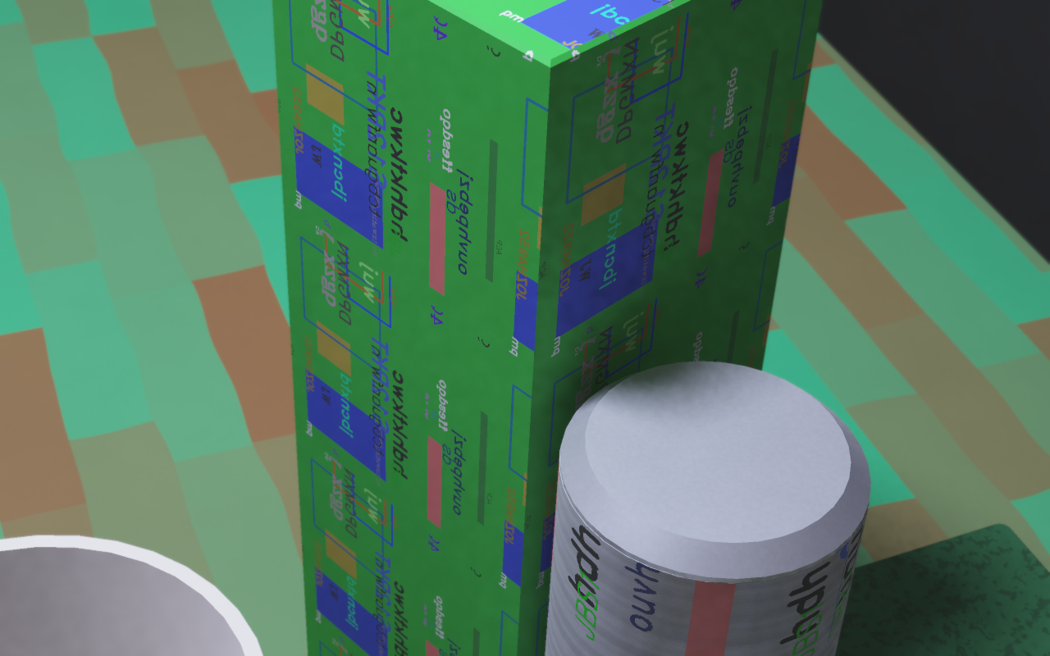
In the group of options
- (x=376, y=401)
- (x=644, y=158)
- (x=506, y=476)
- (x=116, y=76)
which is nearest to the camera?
(x=644, y=158)

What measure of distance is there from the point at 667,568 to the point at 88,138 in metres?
0.38

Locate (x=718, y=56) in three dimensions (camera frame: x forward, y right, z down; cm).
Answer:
(30.5, 3.3, -4.6)

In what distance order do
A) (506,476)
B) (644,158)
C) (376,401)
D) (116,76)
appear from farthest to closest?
(116,76) > (376,401) > (506,476) > (644,158)

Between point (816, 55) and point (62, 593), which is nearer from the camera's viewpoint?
point (62, 593)

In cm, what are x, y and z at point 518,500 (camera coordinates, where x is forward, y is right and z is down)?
(33.3, -0.1, 3.2)

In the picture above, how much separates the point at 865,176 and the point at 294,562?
256mm

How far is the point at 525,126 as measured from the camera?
283 mm

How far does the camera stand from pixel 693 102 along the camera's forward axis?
1.005ft

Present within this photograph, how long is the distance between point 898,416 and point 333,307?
219mm

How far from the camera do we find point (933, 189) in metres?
0.60

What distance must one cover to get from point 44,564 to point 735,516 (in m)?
0.14

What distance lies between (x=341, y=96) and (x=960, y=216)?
0.33 metres

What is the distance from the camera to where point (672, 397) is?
1.022ft

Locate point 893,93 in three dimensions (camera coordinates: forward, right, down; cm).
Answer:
(98.3, 20.3, -12.9)

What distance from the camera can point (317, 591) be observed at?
0.41 m

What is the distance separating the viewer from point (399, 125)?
0.31 meters

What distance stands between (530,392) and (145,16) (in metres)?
0.41

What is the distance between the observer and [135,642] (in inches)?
13.58

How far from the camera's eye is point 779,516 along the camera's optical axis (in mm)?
290

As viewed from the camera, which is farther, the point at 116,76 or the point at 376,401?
the point at 116,76

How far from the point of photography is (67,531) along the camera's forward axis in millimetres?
465
